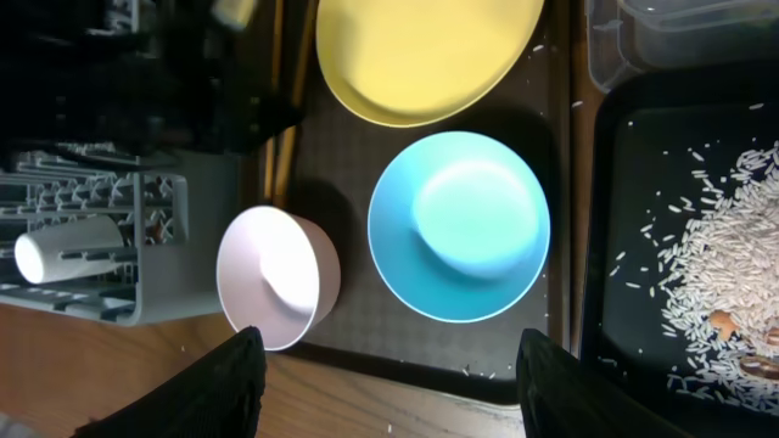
Which edge of the image, left or right, is the gripper closer to than the rice scraps at 718,243 is?

left

Which way should the camera turn, right or left, for the black tray at 633,145 to leave the frame before whatever is at the centre of the current view does?

left

